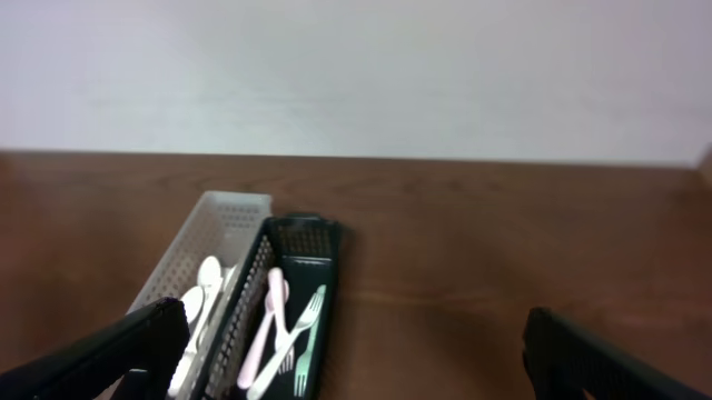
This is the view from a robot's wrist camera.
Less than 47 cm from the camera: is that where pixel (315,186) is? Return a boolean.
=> false
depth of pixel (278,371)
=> 48 cm, roughly.
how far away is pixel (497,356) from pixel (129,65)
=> Estimated: 82 cm.
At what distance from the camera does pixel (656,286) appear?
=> About 53 cm.
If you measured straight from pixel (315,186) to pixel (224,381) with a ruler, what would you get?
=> It's about 40 cm.
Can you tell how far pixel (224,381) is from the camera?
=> That's 45 cm.
